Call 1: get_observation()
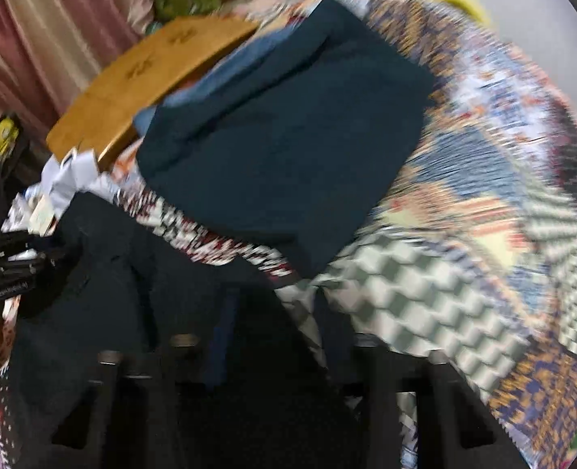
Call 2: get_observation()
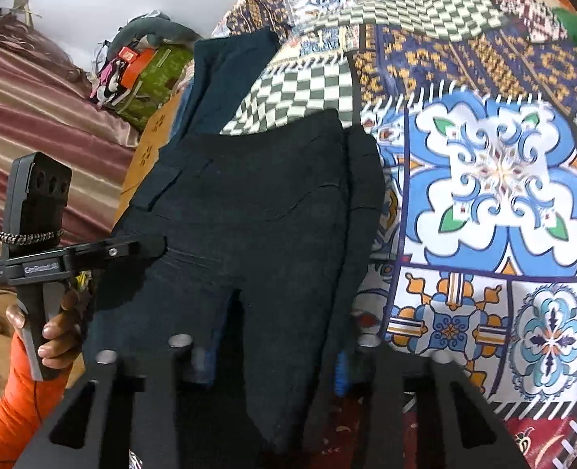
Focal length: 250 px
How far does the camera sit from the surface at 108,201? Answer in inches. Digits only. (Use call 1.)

8.0

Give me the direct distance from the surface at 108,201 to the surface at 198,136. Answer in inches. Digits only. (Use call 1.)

4.4

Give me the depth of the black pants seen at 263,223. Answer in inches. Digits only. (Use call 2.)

5.5

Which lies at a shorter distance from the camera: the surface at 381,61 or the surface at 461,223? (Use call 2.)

surface at 461,223

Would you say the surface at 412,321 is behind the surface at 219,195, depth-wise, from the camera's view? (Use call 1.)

no

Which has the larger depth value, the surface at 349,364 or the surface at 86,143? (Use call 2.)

surface at 86,143

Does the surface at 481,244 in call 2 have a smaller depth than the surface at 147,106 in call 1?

yes

